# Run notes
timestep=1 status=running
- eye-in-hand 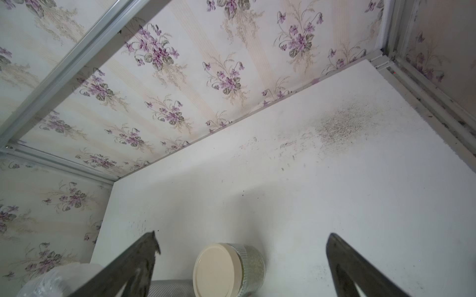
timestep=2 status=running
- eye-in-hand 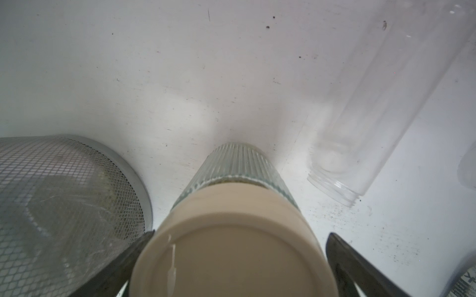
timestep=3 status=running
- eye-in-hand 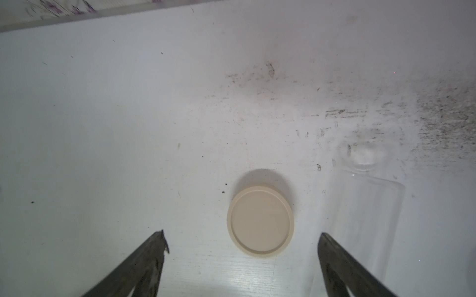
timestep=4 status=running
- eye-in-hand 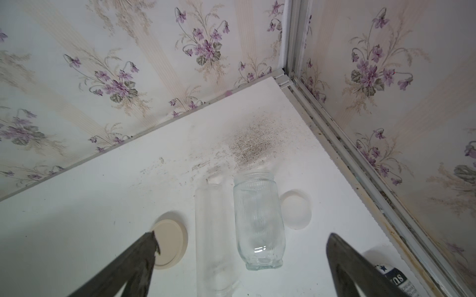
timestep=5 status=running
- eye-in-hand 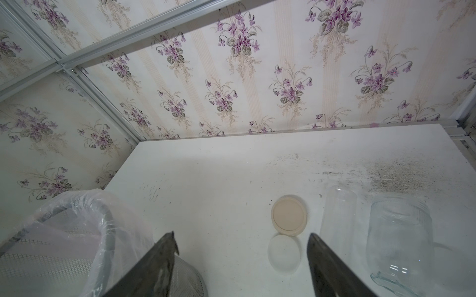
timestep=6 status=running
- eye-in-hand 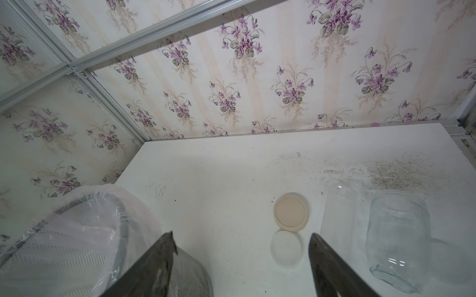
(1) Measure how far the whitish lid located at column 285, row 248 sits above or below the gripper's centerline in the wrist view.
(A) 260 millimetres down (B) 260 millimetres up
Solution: A
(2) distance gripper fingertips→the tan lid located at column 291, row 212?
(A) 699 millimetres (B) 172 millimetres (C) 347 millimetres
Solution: C
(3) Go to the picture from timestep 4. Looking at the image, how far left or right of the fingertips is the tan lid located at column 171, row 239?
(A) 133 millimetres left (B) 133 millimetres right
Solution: A
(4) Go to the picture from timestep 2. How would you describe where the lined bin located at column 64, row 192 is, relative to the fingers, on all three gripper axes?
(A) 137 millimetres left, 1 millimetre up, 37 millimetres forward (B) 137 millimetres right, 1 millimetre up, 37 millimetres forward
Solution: A
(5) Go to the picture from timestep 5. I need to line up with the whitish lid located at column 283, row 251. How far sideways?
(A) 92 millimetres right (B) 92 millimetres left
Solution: A
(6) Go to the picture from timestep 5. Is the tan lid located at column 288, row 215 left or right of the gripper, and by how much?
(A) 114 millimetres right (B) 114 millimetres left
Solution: A
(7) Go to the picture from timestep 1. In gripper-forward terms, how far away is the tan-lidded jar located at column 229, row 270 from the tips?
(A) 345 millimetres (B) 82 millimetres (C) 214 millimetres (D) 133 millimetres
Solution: B
